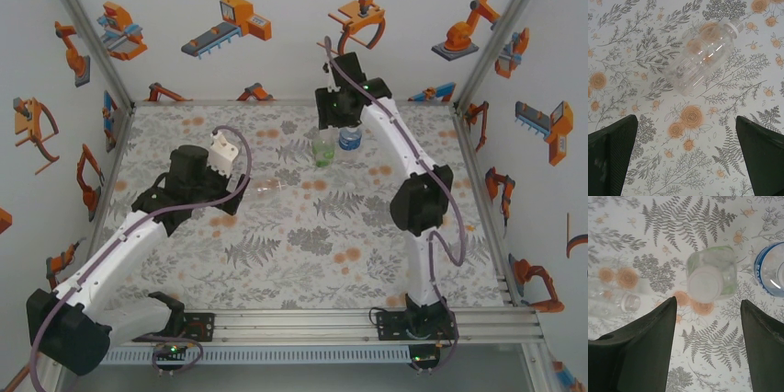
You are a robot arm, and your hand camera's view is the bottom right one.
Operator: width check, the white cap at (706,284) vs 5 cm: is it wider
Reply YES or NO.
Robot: NO
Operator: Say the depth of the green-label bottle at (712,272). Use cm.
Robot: 16.9 cm
